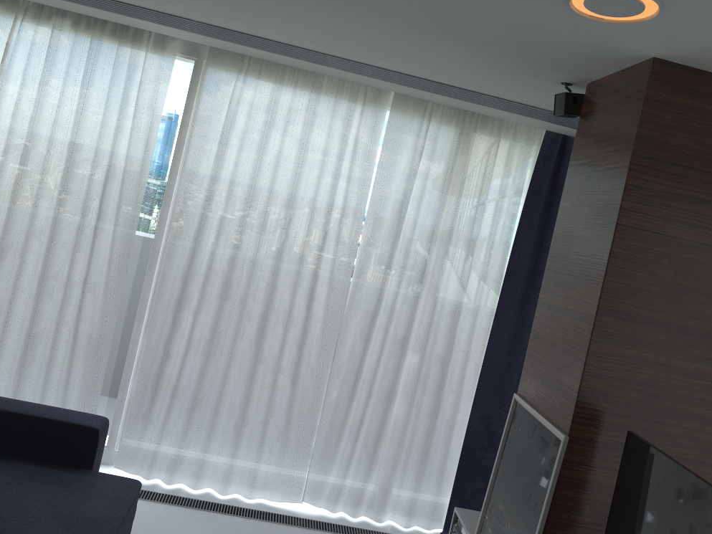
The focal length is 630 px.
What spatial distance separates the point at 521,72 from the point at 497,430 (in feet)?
7.33

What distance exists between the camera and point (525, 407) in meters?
2.59

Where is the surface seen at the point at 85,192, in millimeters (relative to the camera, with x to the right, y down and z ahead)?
(-1568, -433, 3650)

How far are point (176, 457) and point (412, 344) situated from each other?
1.54 metres

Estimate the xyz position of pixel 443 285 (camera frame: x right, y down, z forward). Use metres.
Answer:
(0.53, 0.11, 3.89)

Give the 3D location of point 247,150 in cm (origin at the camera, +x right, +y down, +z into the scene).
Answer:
(-64, -69, 371)

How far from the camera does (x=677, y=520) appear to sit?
1855mm

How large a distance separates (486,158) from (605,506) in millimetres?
2120

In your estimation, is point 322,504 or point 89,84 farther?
point 322,504

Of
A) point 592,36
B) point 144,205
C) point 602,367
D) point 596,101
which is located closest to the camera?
point 592,36

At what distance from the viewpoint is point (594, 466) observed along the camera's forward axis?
2264mm

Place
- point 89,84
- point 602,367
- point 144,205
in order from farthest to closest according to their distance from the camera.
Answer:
1. point 144,205
2. point 89,84
3. point 602,367

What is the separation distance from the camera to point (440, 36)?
2.44m

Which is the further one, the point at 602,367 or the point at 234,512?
the point at 234,512

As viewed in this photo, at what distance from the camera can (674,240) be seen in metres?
2.21

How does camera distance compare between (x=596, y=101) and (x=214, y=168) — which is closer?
(x=596, y=101)

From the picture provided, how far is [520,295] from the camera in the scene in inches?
155

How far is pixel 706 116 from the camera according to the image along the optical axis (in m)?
2.18

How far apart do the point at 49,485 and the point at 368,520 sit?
6.23ft

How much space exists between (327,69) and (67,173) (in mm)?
1605

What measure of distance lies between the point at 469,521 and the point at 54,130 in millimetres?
3053

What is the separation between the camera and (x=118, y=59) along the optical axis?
3.59m

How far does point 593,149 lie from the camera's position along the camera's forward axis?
246 centimetres
